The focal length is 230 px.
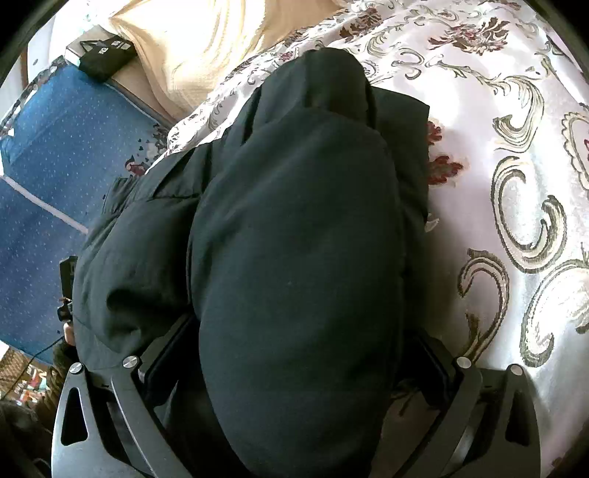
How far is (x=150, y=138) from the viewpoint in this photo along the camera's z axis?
0.965m

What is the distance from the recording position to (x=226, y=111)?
15.54 inches

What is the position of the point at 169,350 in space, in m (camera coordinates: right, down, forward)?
(-0.051, 0.041, 0.075)

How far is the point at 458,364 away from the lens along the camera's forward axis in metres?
0.057

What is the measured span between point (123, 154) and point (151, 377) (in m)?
1.245

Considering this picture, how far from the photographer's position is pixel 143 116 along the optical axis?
0.955 m

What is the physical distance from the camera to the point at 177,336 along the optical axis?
83 millimetres

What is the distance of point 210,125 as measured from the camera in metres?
0.401

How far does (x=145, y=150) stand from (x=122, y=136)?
0.167 m

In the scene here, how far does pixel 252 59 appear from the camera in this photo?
609mm

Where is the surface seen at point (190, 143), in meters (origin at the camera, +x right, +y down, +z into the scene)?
(-0.227, -0.228, 0.413)

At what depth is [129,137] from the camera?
0.852 metres

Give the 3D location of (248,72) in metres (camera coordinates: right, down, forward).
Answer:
(-0.137, -0.509, 0.496)

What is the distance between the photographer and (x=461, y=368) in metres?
0.054

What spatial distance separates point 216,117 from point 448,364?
515 mm
